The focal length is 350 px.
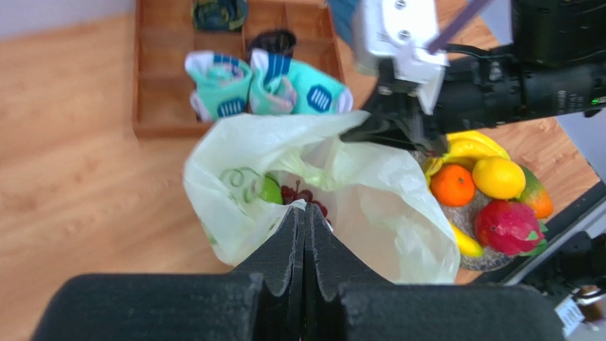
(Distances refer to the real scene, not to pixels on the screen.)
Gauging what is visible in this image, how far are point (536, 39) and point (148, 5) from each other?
610 millimetres

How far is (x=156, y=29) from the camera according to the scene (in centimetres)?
57.9

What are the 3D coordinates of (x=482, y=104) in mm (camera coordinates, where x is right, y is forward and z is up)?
(127, 243, 47)

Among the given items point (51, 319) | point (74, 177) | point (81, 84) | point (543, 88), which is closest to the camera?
point (51, 319)

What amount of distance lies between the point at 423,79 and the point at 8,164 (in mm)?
567

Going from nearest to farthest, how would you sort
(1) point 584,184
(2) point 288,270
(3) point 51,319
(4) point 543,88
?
1. (3) point 51,319
2. (2) point 288,270
3. (4) point 543,88
4. (1) point 584,184

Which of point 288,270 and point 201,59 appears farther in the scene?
point 201,59

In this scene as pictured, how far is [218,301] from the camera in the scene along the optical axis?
0.108 feet

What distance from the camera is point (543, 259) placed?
0.647 meters

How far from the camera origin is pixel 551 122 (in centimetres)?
78.2

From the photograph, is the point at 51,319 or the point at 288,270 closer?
the point at 51,319

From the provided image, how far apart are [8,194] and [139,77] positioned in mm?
241

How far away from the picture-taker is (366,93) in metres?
0.682

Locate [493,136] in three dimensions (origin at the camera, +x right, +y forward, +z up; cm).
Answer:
(40.0, 72.3, 7.1)

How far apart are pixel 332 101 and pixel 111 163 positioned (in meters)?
0.362

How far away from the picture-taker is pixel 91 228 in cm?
48.8

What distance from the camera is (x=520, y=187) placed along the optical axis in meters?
0.555

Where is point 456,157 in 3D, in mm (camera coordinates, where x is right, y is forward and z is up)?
(269, 606, 23)

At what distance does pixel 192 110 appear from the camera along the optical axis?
0.580m

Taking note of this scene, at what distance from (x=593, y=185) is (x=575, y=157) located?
0.229ft

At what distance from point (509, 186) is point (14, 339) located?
28.42 inches

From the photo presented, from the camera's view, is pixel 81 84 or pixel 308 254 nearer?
pixel 308 254

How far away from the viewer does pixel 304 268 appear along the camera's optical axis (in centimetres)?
9.0
